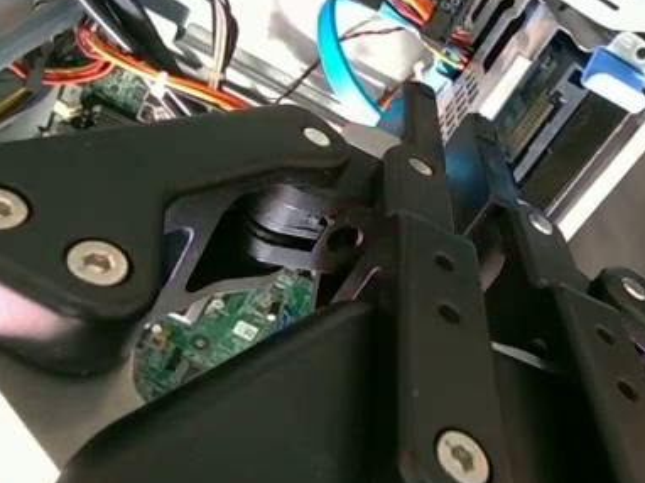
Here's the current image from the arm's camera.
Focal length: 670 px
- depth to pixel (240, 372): 7.4 cm
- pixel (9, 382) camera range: 7.1 cm
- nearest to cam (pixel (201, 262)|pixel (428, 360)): pixel (428, 360)
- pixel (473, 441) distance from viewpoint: 6.8 cm
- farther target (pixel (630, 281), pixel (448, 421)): pixel (630, 281)
